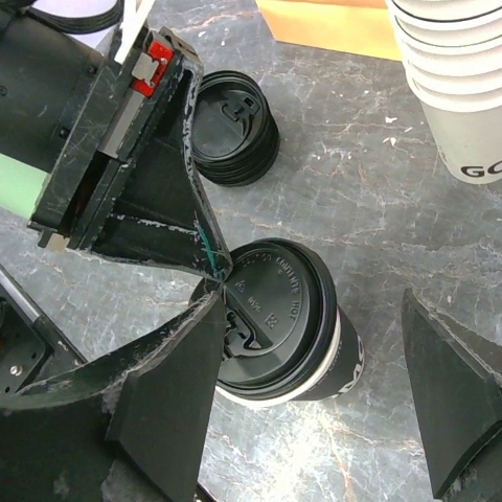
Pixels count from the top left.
Moving straight along its axis, the tool tip reaches the level of the cup at (278, 319) after 40 mm.
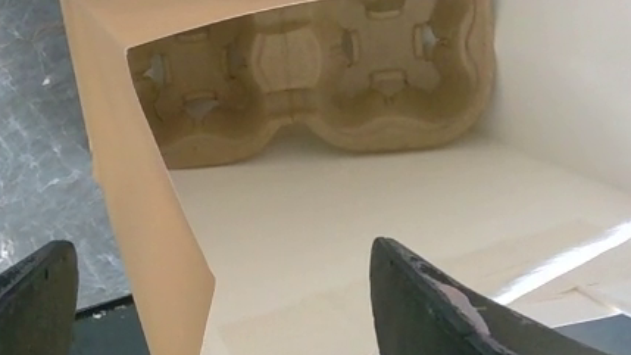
Moving straight along its axis, the tool tip reaches the level of the pulp cup carrier at (316, 83) after 181 mm.
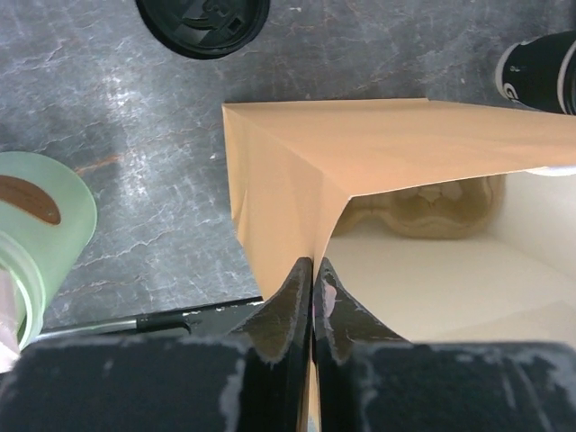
Moving straight along its axis, the tool tip reaches the level of the black lid after 211 mm.
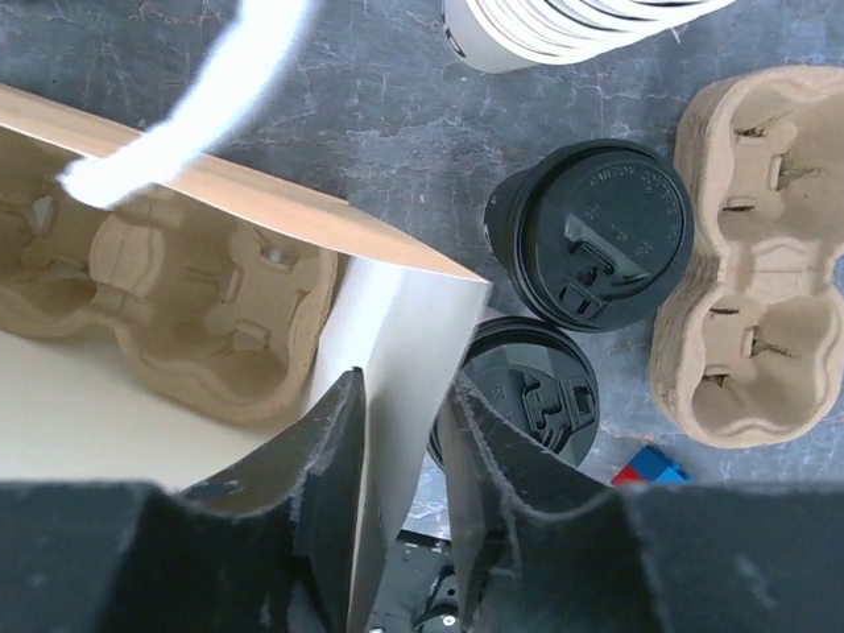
Moving straight along its axis, the tool tip reaches the level of the cardboard cup carrier at (129, 284) after 104 mm.
